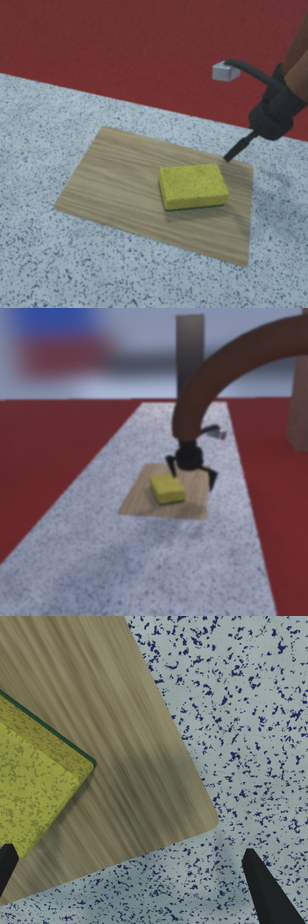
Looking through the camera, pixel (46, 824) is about 163 millimeters away.
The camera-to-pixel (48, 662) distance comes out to 166 millimeters.
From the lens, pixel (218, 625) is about 153 millimeters away.
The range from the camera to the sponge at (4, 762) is 150 millimeters.
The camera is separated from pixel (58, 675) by 168 millimeters.
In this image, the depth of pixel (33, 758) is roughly 148 millimeters.
